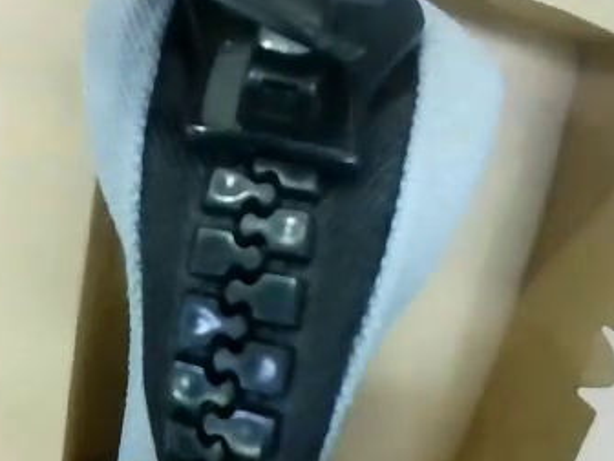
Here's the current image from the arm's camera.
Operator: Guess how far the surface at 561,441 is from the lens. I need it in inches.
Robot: The range from the camera to the surface at 561,441 is 9.7 inches.
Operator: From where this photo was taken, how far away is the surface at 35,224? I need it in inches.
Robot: The estimated depth of the surface at 35,224 from the camera is 6.9 inches.
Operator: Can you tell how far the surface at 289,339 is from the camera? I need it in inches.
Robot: The surface at 289,339 sits 3.1 inches from the camera.
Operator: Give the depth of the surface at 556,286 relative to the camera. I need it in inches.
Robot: The camera is separated from the surface at 556,286 by 10.7 inches.
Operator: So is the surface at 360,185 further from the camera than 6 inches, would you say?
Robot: No.
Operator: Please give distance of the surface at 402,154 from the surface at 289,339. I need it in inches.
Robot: The actual distance between the surface at 402,154 and the surface at 289,339 is close to 1.1 inches.
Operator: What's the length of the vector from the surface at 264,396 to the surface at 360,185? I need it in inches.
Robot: The straight-line distance between the surface at 264,396 and the surface at 360,185 is 1.1 inches.
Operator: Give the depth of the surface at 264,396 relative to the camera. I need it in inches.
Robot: The image puts the surface at 264,396 at a depth of 3.1 inches.
